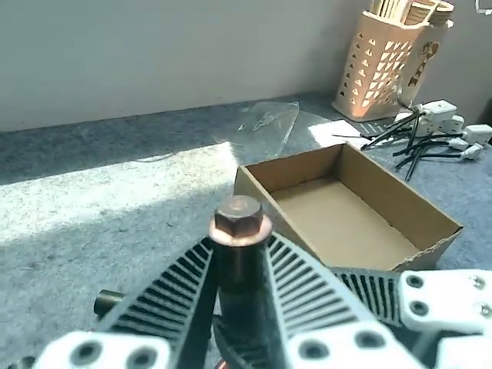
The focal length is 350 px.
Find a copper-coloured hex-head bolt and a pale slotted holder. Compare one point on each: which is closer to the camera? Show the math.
Copper-coloured hex-head bolt: at (240, 223), depth ≈ 10.3 cm
Pale slotted holder: at (380, 51), depth ≈ 51.0 cm
Depths: 10.3 < 51.0
Closer: copper-coloured hex-head bolt
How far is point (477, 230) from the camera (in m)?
0.40
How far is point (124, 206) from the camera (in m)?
0.34
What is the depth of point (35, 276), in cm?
26.7
